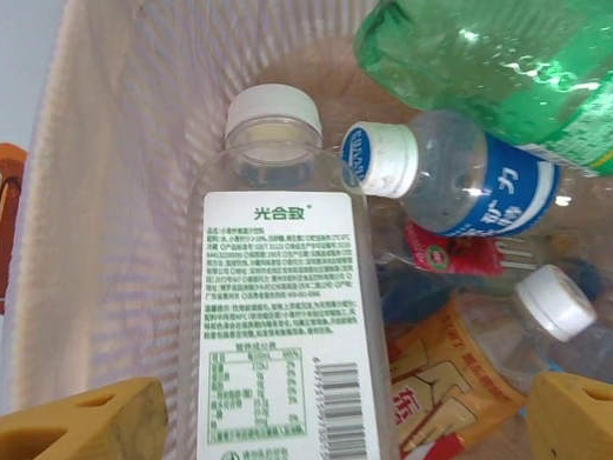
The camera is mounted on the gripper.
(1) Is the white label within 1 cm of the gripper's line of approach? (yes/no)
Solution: no
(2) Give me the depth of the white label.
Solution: 14.8 cm
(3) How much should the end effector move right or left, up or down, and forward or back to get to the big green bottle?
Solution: right by 6.0 cm; up by 5.9 cm; forward by 7.9 cm
